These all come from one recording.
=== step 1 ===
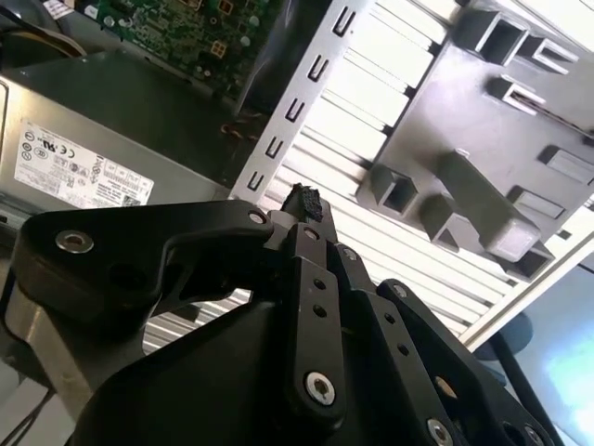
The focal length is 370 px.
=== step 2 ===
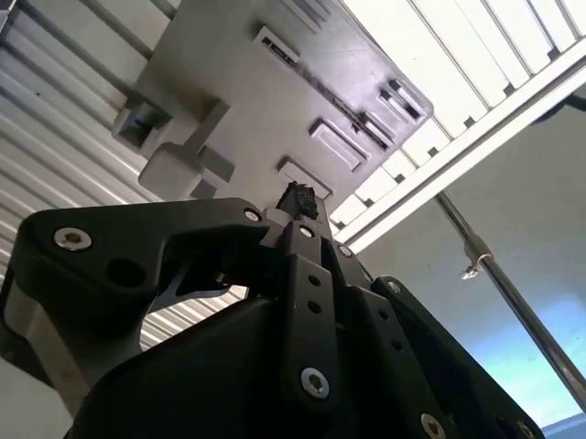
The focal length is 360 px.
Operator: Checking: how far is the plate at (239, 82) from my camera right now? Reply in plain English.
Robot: The depth of the plate at (239, 82) is 30.9cm.
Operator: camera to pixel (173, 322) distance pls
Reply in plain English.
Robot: Pixel (173, 322) sits 47.3cm from the camera.
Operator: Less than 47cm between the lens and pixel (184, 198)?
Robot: Yes
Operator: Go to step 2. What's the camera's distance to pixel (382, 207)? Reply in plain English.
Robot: In camera coordinates, pixel (382, 207) has a depth of 38.0cm.
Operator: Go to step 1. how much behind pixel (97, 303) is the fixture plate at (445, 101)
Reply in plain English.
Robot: The depth of the fixture plate at (445, 101) exceeds that of pixel (97, 303) by 27.1cm.
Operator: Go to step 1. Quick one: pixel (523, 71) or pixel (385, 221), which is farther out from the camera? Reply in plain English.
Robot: Of pixel (385, 221) and pixel (523, 71), the one farther from the camera is pixel (385, 221).
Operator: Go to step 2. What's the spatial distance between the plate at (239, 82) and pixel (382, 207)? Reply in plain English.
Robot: The segment joining the plate at (239, 82) and pixel (382, 207) has a length of 18.8cm.
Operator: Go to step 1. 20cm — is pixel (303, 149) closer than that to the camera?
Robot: No
